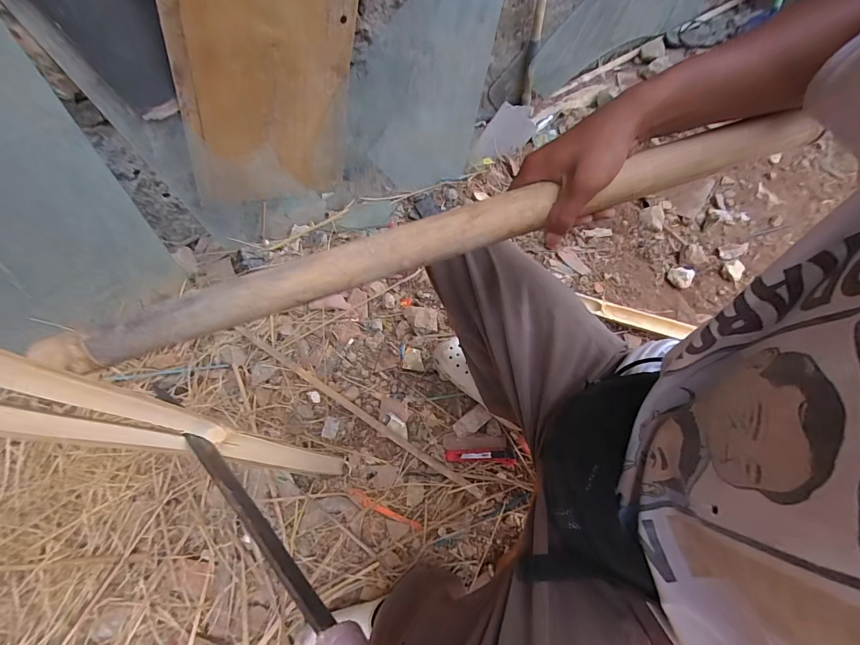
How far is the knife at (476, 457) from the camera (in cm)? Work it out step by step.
Edges: (444, 454), (515, 458)
True size across the line of sight ≈ 15.0 cm
Size in pixels = √((515 - 444)² + (458 - 454)²) = 71 px
Focal length ≈ 380 px
Distance = focal length × true size / size in pixels = 380 × 15.0 / 71 = 80.3 cm
